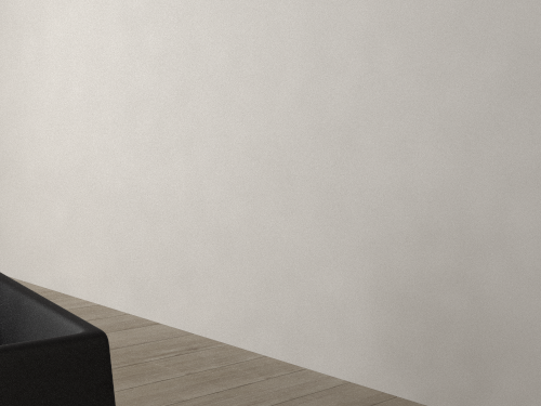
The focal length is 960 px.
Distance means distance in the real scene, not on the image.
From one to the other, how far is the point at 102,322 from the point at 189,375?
77 cm

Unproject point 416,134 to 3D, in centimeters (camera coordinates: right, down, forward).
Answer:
(49, -23, 323)

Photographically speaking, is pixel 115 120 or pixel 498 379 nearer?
pixel 498 379

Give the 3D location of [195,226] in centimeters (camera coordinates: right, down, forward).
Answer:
(-31, 10, 391)

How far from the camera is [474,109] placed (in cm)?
309

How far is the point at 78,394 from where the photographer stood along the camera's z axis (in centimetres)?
149

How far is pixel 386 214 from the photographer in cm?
332

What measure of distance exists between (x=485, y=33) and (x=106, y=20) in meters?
1.85

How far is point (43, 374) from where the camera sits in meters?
1.45

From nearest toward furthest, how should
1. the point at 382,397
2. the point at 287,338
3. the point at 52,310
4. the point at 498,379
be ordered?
1. the point at 52,310
2. the point at 498,379
3. the point at 382,397
4. the point at 287,338

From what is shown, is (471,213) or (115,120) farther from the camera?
(115,120)

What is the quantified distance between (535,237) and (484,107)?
44 cm

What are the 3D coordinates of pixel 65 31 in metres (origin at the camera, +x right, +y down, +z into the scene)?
(-0.95, -0.80, 4.41)

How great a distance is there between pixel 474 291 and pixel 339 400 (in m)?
0.57

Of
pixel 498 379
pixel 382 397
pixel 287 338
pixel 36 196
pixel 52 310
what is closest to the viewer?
pixel 52 310

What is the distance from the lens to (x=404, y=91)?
10.7 feet

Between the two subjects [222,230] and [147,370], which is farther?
[222,230]

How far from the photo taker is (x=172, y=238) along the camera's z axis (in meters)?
4.00

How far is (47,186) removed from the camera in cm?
453

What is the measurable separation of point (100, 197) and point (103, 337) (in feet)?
9.30

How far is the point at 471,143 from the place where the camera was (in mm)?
3102

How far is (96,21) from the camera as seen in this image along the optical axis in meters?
4.27

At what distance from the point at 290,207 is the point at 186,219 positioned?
1.80ft
